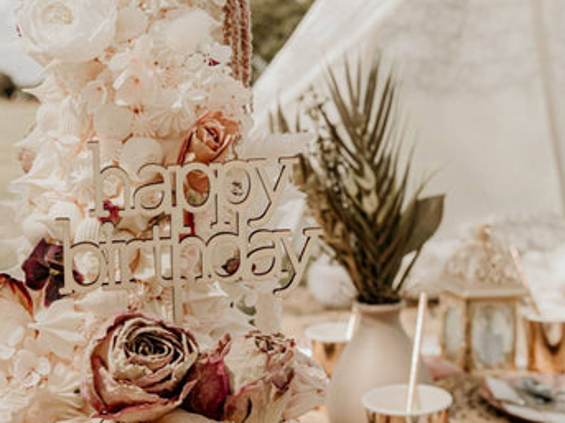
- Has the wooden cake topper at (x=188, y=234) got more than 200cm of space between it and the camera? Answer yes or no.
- no
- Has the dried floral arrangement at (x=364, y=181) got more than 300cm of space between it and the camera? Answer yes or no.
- no
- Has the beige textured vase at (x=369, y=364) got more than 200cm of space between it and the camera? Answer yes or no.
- no
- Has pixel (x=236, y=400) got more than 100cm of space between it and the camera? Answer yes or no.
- no
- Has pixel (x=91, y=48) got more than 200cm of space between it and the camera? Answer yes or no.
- no
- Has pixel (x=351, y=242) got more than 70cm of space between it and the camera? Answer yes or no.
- yes
